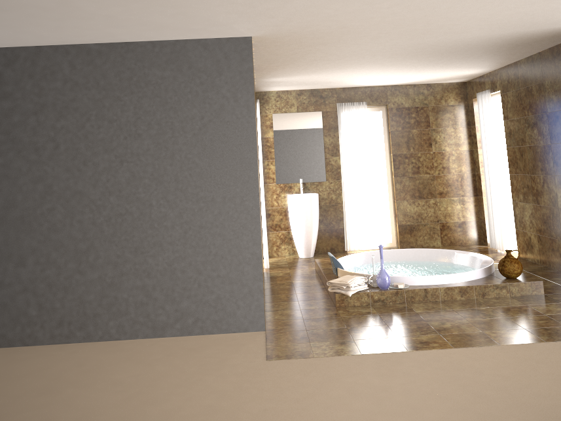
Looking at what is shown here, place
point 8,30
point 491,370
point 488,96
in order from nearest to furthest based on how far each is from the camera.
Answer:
point 491,370
point 8,30
point 488,96

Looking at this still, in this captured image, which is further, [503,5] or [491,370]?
[503,5]

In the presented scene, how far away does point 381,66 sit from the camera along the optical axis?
6.84 m

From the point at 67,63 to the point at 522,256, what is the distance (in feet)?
19.8

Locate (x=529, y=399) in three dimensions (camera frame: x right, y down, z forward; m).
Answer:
(1.38, 1.01, 3.46)

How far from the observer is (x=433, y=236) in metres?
8.91

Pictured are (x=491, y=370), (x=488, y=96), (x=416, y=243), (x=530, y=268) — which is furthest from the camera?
(x=416, y=243)

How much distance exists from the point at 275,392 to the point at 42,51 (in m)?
3.35

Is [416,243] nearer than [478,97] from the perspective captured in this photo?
No

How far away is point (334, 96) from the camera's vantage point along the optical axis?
28.5ft

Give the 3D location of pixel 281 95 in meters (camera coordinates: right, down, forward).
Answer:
(0.01, -1.77, 8.66)

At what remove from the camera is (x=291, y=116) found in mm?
8678

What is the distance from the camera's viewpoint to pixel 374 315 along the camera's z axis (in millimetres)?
5324

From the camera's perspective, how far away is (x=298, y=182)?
8758mm

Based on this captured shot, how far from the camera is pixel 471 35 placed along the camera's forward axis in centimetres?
528

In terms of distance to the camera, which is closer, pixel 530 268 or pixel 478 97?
pixel 530 268

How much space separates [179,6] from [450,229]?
6319 millimetres

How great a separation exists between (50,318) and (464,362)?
10.6 feet

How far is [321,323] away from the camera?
204 inches

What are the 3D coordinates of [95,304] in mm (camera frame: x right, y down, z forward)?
(-1526, 747, 4959)

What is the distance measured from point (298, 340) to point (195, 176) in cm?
155

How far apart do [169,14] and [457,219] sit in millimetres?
6245

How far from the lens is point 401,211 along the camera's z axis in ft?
29.1
